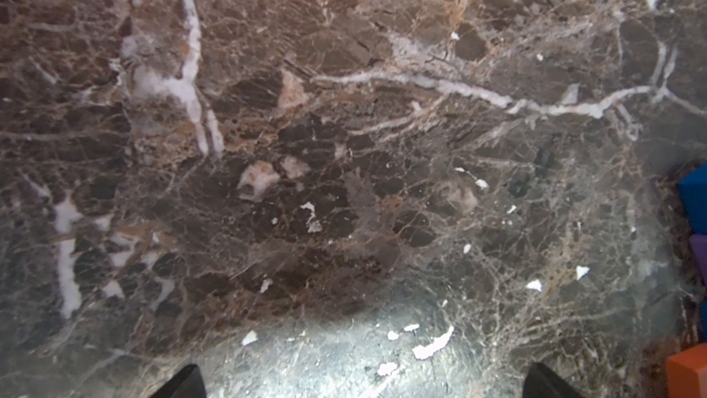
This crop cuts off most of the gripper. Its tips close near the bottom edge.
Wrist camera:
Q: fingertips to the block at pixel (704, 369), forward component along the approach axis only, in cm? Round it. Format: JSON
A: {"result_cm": 4}
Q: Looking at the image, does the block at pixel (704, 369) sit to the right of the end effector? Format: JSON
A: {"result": true}
